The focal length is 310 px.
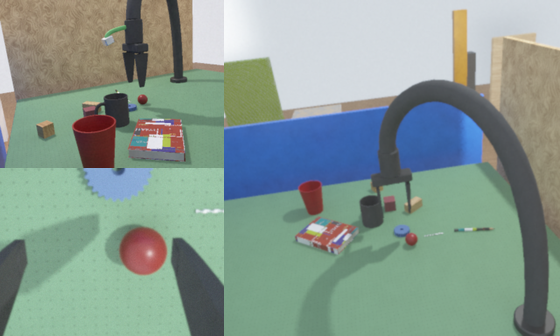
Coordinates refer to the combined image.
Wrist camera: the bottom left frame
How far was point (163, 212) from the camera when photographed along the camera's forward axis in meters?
0.265

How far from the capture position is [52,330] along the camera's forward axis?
32.5 cm

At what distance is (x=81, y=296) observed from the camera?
30.6 centimetres

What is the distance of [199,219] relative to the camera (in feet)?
0.883

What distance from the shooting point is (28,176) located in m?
0.245

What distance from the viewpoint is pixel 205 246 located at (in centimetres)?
28.3

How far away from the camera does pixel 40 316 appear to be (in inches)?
12.45

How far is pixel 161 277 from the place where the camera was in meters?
0.298
